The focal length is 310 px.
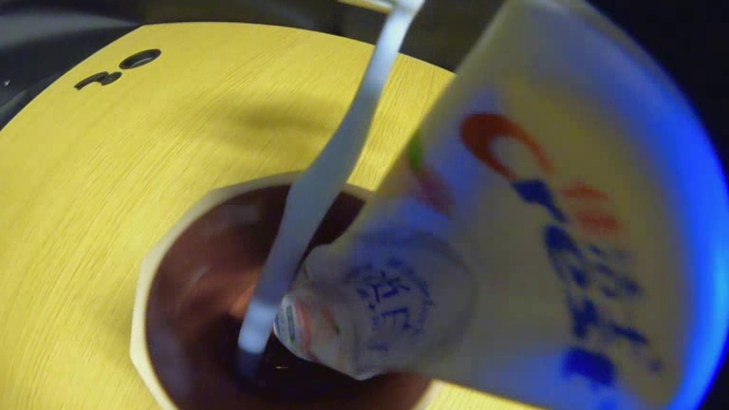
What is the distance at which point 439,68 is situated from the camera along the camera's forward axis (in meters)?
0.347

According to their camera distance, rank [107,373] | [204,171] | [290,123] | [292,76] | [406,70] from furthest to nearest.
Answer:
[406,70], [292,76], [290,123], [204,171], [107,373]

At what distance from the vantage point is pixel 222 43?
30.1 centimetres

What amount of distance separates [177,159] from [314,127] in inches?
4.42

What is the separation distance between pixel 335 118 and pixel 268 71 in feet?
0.331

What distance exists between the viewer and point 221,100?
24.2 cm

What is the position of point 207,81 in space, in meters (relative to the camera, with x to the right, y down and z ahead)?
(-0.141, -0.150, 0.254)

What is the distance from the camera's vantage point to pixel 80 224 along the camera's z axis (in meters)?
0.151

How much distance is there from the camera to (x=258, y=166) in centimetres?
21.0

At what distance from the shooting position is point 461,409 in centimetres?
15.4

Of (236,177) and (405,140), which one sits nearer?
(236,177)

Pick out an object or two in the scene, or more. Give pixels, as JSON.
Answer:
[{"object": "cup", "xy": [186, 296]}, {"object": "toothpaste", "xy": [509, 268]}, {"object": "toothbrush", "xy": [328, 163]}]

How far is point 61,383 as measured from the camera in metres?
0.087

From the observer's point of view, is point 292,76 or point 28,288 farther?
point 292,76

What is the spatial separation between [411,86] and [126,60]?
1.145 ft

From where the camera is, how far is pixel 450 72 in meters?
0.345

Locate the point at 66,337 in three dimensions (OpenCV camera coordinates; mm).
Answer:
(-190, 89, 108)

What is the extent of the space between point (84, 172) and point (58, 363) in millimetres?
177
